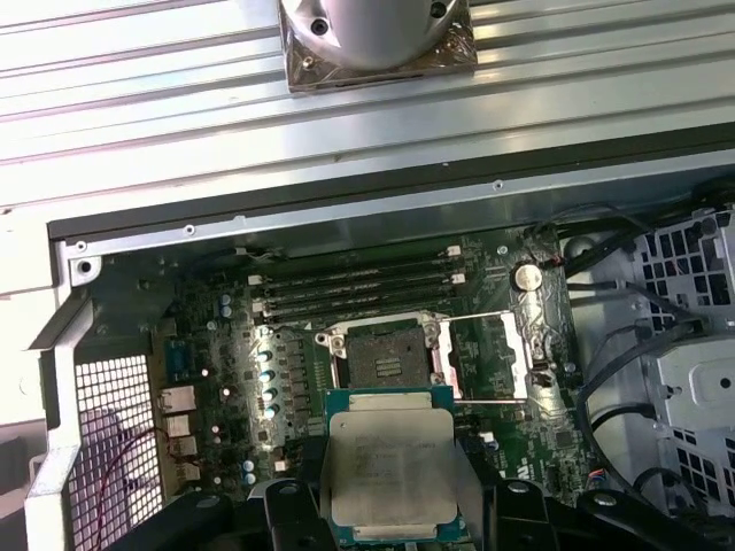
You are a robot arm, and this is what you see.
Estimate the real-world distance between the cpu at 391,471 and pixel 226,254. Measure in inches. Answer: around 7.9 inches
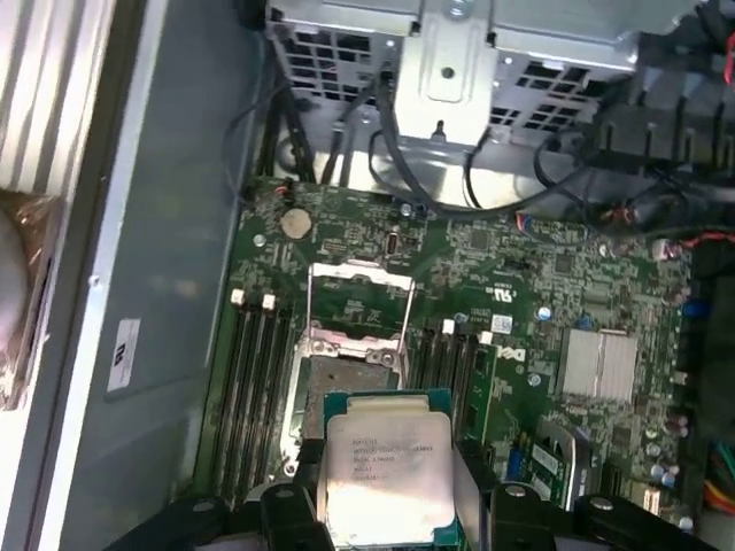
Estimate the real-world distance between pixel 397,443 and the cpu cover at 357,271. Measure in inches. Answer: around 4.9 inches
